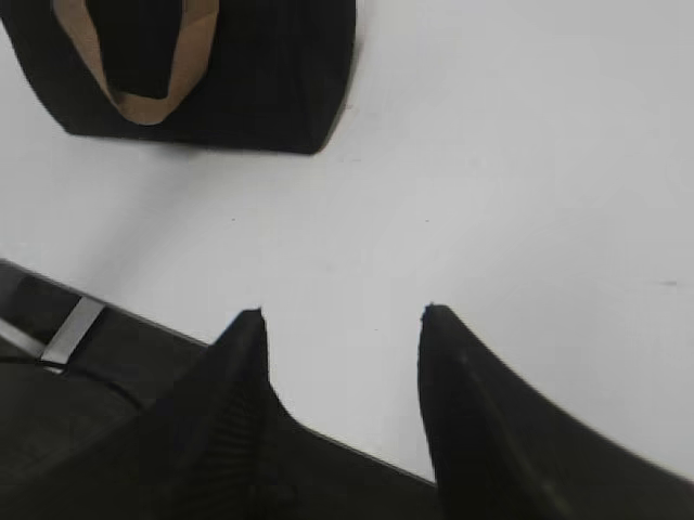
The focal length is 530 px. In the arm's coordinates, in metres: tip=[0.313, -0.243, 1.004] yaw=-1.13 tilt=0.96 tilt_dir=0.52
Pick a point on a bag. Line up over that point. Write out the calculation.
Bag: at (249, 76)
Going straight down, the gripper lands at: (379, 473)
Error right in the picture ≈ -0.079 m
Error up in the picture ≈ 0.256 m
Picture right, in the arm's axes = (cos(yaw), sin(yaw)) = (cos(-1.13), sin(-1.13)) = (0.427, -0.904)
Picture up, in the arm's axes = (-sin(yaw), cos(yaw)) = (0.904, 0.427)
Move = error right * picture right + error up * picture up = -0.079 * (0.427, -0.904) + 0.256 * (0.904, 0.427) = (0.198, 0.181) m
New position = tip + move = (0.313, -0.243) + (0.198, 0.181) = (0.511, -0.062) m
Distance to move = sqrt(0.198^2 + 0.181^2) = 0.268 m
Lined up already (within 0.02 m)? 0.268 >= 0.02, so no
